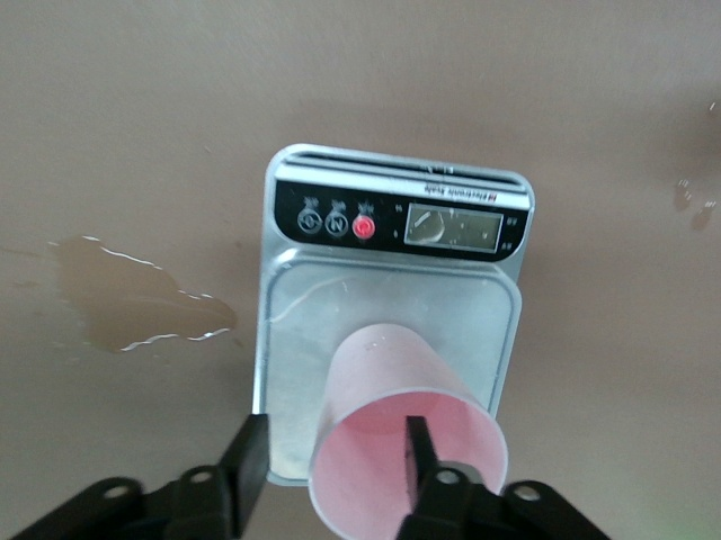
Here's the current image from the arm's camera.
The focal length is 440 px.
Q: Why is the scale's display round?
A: The scale's display is actually rectangular, not round.
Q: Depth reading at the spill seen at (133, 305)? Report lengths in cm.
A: 26.0cm
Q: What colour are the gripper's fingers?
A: Black
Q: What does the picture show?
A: A gripper is reaching towards a pink cup tilted over a silver electronic scale, with splashes of liquid on the surface around it.
